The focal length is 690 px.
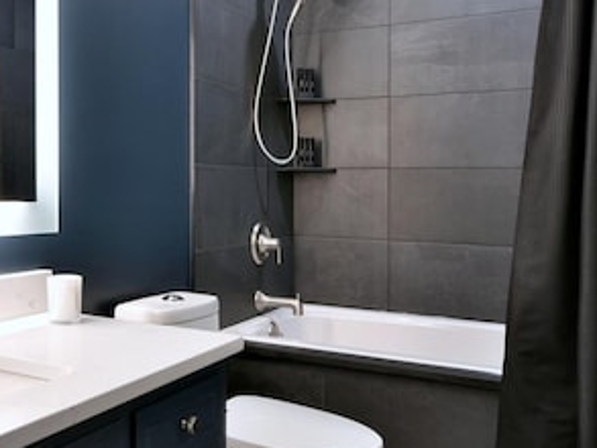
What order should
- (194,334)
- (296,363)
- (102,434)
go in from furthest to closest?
(296,363) > (194,334) > (102,434)

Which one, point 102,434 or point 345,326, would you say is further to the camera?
point 345,326

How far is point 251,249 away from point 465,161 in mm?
972

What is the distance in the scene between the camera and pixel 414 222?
3126mm

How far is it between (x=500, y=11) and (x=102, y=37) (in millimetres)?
1771

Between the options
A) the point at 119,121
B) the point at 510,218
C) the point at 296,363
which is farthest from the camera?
the point at 510,218

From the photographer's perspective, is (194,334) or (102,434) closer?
(102,434)

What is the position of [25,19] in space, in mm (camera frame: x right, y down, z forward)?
(-683, -515, 1614)

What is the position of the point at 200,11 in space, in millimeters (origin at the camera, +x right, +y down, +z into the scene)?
(-354, -768, 2422)

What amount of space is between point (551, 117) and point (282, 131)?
1289 millimetres

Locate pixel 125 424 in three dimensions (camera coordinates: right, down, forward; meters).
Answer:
(-0.28, 0.33, 1.11)

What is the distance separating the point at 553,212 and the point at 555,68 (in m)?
0.43

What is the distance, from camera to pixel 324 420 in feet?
6.85

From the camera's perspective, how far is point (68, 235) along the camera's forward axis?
1762 mm

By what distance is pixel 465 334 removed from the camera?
9.70ft

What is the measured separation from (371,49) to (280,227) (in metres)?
0.89

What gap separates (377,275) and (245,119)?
0.95 metres

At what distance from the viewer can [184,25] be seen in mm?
2322

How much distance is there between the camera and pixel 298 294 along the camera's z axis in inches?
131

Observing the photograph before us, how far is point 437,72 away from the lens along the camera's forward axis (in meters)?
3.06

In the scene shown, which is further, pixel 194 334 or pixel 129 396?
pixel 194 334

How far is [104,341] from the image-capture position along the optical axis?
1374mm

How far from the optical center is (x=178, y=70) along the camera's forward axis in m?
2.29
